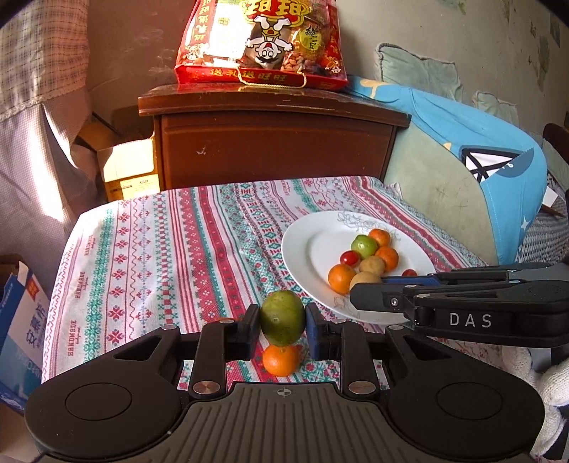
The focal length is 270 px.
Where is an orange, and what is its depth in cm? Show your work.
Position in the image: (282, 360)
Endpoints: (261, 360), (300, 361)
Apparent span = √((300 − 261)² + (361 − 360)²) = 39 px
Real span ≈ 3.0 cm
Depth = focal length × real span ÷ apparent span = 270 × 3.0 ÷ 39 = 20.8 cm
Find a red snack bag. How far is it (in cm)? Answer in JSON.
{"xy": [260, 43], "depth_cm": 45.1}
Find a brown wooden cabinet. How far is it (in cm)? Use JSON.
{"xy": [274, 146], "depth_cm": 42.6}
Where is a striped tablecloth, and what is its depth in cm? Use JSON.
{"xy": [171, 256], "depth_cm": 29.7}
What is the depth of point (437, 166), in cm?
42.1
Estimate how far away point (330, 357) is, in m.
0.10
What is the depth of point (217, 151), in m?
0.40
